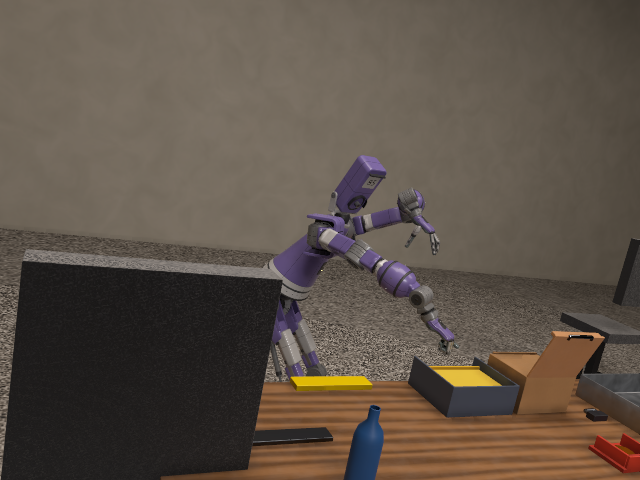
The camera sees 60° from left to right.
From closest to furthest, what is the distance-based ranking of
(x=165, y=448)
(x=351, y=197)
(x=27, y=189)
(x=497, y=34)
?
(x=165, y=448), (x=351, y=197), (x=27, y=189), (x=497, y=34)

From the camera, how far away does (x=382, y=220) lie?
2.645 metres

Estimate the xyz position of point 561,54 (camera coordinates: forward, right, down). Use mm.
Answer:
(8381, 3620, -2780)

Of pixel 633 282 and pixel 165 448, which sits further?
pixel 633 282

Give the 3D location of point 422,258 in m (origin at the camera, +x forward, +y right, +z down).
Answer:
(8.286, 1.519, 0.274)

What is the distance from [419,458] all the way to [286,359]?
1.213 metres

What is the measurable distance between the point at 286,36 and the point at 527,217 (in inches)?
188.35

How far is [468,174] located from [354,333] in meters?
4.260

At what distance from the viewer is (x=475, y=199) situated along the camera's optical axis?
840.6 centimetres

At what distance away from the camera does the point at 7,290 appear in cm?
430.3

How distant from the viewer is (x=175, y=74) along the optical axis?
20.715 ft

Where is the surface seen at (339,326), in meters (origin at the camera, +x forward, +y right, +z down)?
(4.973, 0.173, 0.769)

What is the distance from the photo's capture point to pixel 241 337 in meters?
1.151

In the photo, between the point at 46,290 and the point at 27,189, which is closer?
the point at 46,290

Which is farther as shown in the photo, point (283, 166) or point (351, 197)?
point (283, 166)

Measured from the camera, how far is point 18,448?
102.7 centimetres

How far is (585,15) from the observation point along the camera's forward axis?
838.0 cm

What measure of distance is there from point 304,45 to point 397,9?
1.370m

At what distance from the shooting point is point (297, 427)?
57.15 inches

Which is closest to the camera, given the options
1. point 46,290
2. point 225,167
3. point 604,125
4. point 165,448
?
point 46,290

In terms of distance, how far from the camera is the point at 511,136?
27.511 ft

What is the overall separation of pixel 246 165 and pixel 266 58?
129.5cm

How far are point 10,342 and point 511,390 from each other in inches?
120.46
